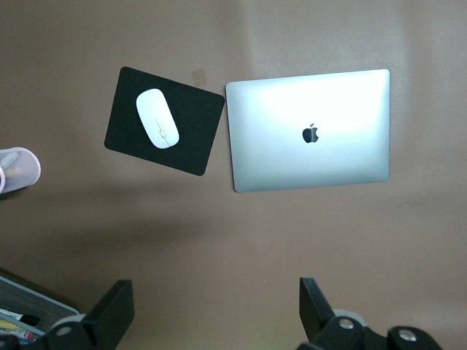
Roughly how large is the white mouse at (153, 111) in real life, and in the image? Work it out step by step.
Actual span ≈ 11.0 cm
Edges: (145, 91), (168, 147)
Apparent span = √((168 - 145)² + (147 - 91)²) = 61 px
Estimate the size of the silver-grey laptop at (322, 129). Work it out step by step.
Actual span ≈ 30.2 cm
Edges: (230, 137), (388, 124)
Apparent span = √((388 - 230)² + (137 - 124)²) = 159 px
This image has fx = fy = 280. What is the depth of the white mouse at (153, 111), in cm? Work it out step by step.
Distance = focal length · actual span / apparent span = 280 · 11.0 / 61 = 50.5 cm
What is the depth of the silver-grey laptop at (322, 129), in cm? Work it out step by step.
Distance = focal length · actual span / apparent span = 280 · 30.2 / 159 = 53.2 cm
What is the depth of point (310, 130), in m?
0.537
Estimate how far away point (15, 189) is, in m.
0.579
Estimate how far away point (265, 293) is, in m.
0.606
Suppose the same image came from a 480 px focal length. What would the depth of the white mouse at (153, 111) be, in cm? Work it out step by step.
Distance = focal length · actual span / apparent span = 480 · 11.0 / 61 = 86.6 cm
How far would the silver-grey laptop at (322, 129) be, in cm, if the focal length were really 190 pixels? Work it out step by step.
Distance = focal length · actual span / apparent span = 190 · 30.2 / 159 = 36.1 cm
